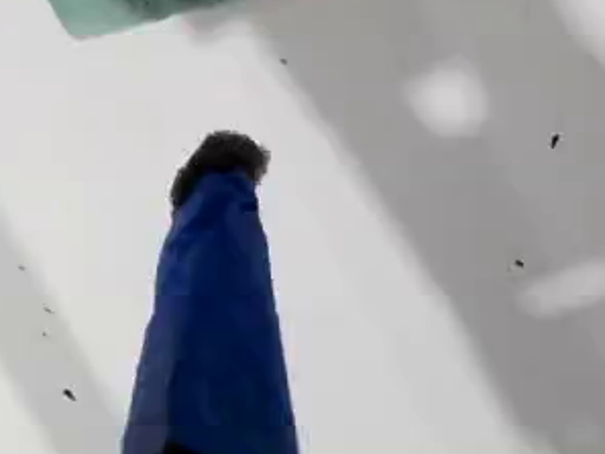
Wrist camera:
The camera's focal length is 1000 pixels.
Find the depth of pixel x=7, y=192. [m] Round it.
0.24 m
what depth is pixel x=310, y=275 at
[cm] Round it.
22 cm
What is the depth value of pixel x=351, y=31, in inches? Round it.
8 in
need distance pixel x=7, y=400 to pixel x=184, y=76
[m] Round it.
0.13 m
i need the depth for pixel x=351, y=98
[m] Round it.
0.20 m
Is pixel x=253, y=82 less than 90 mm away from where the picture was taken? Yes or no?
no
